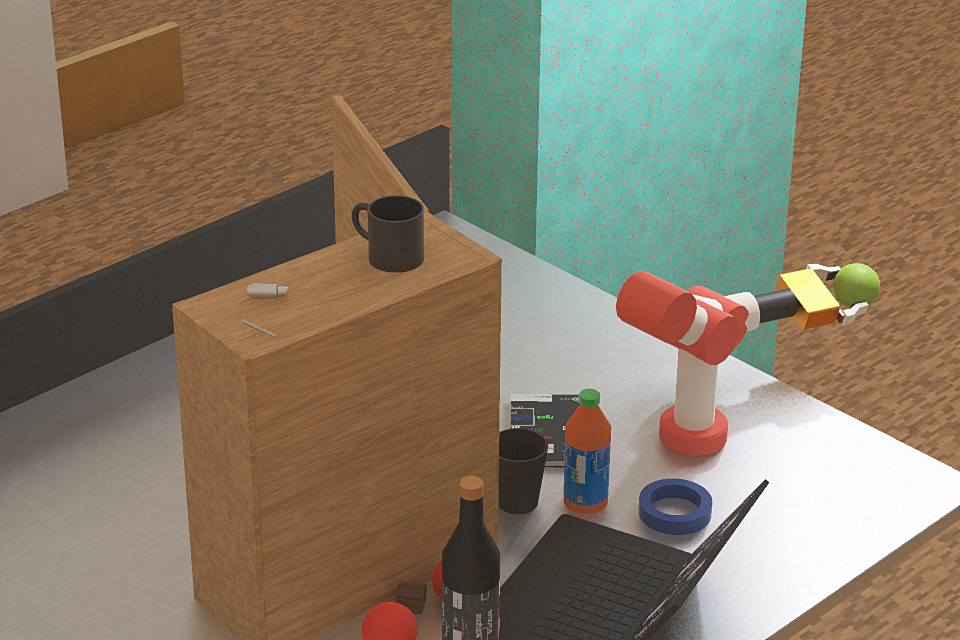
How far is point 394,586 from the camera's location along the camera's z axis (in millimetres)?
3143

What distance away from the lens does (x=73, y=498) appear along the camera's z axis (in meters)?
3.351

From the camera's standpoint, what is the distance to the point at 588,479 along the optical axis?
329.4cm

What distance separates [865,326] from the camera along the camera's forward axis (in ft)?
17.529

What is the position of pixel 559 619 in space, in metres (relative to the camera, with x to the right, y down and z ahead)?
(0.109, 0.411, 3.098)

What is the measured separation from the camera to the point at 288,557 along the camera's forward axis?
298.2 centimetres

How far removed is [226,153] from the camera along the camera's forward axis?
19.932ft

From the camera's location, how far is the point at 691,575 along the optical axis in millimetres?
2966

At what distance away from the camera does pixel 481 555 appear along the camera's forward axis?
114.35 inches

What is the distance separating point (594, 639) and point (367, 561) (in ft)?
1.071

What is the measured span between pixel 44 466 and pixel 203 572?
1.461 ft

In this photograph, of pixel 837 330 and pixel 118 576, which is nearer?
pixel 118 576

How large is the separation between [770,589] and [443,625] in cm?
49.8

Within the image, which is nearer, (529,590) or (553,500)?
(529,590)

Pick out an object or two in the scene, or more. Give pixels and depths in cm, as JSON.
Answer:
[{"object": "bottle", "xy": [470, 572], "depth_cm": 290.5}, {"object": "laptop", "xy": [604, 581], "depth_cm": 317.0}]

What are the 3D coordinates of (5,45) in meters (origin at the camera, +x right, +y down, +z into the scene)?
(-1.169, -0.677, 5.568)

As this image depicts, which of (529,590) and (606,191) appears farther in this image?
(606,191)

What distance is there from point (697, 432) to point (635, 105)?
3.379 feet
